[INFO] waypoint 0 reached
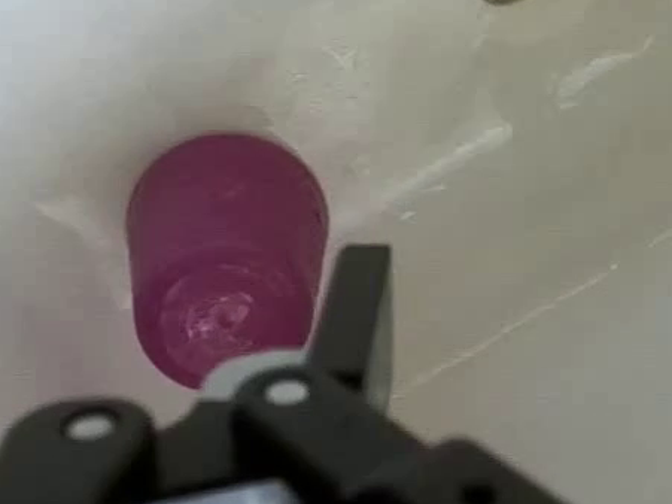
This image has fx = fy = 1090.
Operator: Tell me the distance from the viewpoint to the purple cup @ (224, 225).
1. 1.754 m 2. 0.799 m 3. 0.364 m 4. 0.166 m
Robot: 3. 0.364 m
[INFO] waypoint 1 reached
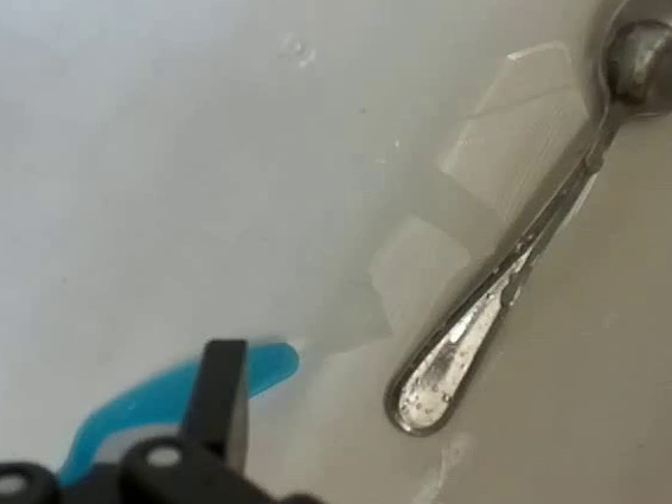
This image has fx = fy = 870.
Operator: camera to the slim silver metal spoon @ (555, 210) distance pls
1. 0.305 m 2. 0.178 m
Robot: 1. 0.305 m
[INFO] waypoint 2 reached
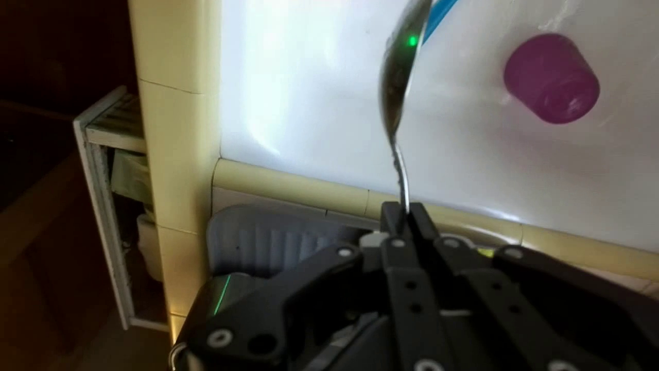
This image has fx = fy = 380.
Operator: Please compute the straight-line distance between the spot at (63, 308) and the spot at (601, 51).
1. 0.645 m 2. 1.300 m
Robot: 2. 1.300 m
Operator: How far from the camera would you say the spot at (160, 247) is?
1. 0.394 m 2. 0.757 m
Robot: 1. 0.394 m
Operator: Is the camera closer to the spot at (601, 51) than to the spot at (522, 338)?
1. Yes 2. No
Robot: 2. No
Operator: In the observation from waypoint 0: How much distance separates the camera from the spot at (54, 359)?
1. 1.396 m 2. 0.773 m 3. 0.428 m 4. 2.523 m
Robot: 3. 0.428 m
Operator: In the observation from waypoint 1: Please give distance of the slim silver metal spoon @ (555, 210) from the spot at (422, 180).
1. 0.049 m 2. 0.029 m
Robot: 1. 0.049 m
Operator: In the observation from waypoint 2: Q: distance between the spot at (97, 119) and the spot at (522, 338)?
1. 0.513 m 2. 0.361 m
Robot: 1. 0.513 m
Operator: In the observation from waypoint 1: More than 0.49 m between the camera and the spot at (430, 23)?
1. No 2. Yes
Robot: 1. No
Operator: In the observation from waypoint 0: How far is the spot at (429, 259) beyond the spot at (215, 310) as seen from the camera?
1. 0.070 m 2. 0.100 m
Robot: 2. 0.100 m
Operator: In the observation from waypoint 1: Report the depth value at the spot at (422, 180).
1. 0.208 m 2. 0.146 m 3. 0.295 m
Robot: 3. 0.295 m
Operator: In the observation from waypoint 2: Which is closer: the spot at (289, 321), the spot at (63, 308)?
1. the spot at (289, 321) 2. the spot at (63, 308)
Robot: 1. the spot at (289, 321)
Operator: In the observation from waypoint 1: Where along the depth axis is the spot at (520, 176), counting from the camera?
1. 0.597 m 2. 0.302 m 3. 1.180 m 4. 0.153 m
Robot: 2. 0.302 m
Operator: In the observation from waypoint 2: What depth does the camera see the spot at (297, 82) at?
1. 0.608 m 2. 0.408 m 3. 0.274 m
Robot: 2. 0.408 m
